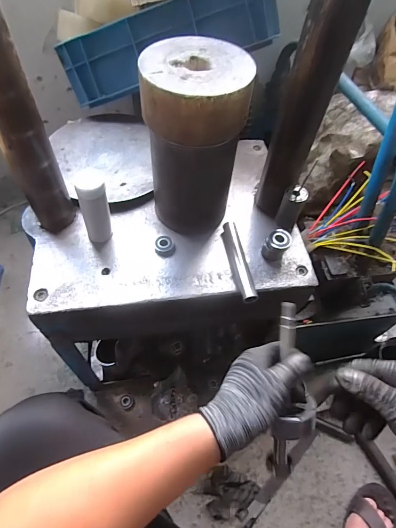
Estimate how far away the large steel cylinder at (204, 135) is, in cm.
51.8
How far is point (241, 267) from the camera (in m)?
0.543
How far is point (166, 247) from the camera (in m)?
0.561
